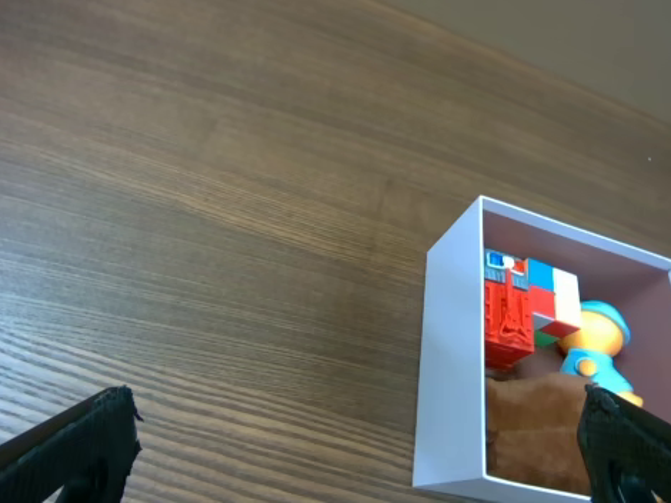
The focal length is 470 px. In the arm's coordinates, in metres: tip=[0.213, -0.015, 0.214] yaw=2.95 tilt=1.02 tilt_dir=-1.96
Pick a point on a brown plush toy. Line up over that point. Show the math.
Brown plush toy: at (536, 403)
Where the gripper would land: (242, 482)
Error right in the picture ≈ 0.183 m
Error up in the picture ≈ 0.050 m
Picture right, in the arm's axes = (cos(yaw), sin(yaw)) = (cos(2.95), sin(2.95)) = (-0.982, 0.190)
Picture up, in the arm's axes = (-sin(yaw), cos(yaw)) = (-0.190, -0.982)
Move = error right × picture right + error up × picture up = 0.183 × (-0.982, 0.190) + 0.050 × (-0.190, -0.982) = (-0.189, -0.014) m
Target = tip + move = (0.213, -0.015) + (-0.189, -0.014) = (0.024, -0.029) m
Length of the move = √((-0.189)² + (-0.014)²) = 0.190 m
Lined up to begin with (within 0.02 m)? 0.190 ≥ 0.02, so no
